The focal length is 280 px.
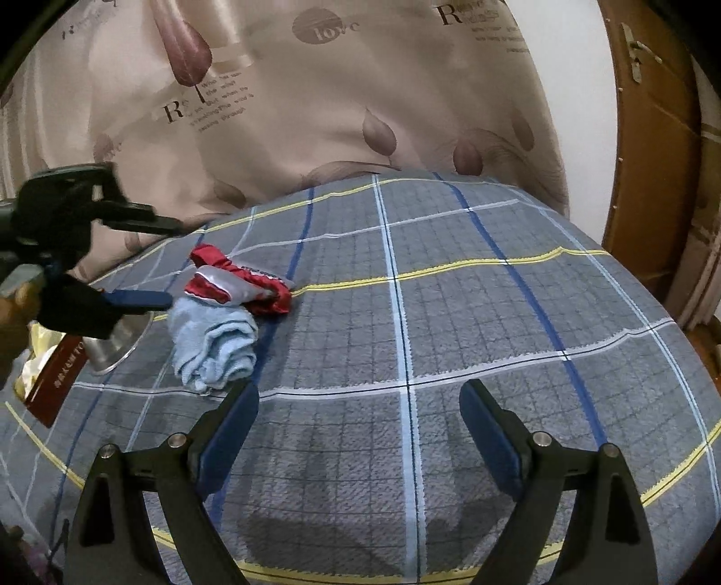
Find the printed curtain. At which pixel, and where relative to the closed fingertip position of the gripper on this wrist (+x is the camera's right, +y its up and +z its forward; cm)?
(316, 112), offset (-7.0, 34.6, 23.2)

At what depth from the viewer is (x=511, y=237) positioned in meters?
0.248

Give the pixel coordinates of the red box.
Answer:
(54, 383)

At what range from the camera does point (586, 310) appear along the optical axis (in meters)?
0.159

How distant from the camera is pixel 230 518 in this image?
100 mm

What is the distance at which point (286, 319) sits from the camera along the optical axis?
0.224 meters

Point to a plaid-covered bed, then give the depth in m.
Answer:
(451, 314), 0.191 m

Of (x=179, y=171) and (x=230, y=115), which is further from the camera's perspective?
(x=179, y=171)

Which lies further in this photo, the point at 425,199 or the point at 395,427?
the point at 425,199

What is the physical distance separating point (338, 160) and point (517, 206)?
0.965 ft

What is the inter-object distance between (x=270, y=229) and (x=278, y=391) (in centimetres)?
28.2

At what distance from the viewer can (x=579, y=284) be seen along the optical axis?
0.180m

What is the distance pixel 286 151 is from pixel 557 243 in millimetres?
409

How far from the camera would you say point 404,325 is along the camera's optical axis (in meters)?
0.193

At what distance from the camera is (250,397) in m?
0.099

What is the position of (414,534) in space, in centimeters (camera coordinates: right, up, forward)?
(2.4, -9.8, 8.7)

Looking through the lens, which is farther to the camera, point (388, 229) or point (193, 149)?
point (193, 149)

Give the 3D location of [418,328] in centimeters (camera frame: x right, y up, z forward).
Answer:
(4.1, -1.5, 18.8)

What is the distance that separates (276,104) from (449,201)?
0.303 m

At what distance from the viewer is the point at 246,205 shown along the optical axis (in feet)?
1.480
